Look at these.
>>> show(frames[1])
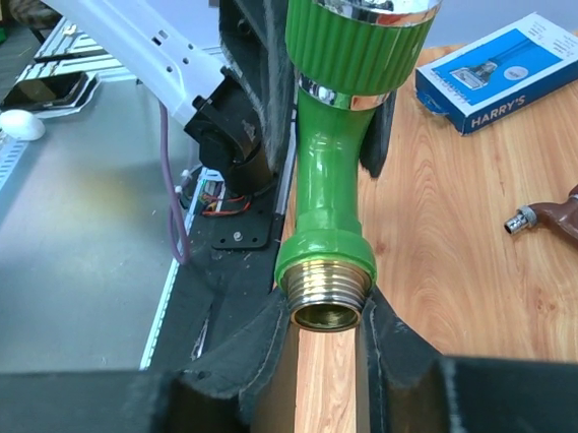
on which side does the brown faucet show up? right
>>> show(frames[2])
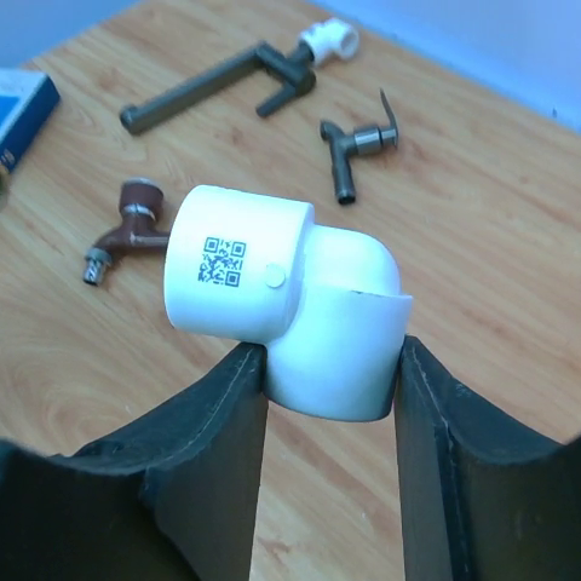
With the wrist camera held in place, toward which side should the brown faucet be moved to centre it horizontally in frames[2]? right
